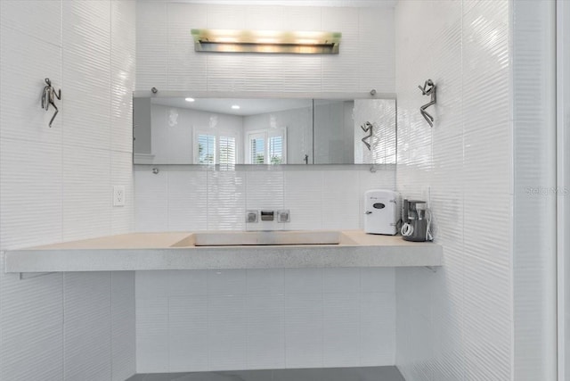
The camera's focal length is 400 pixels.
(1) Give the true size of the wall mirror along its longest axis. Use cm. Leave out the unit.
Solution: 158
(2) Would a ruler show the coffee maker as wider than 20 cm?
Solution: No
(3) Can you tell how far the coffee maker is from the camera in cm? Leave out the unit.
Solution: 197
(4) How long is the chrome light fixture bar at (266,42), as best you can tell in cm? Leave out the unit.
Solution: 88
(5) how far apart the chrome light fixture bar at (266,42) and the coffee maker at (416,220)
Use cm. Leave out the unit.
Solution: 138
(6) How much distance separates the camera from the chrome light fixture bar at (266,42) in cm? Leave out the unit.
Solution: 246
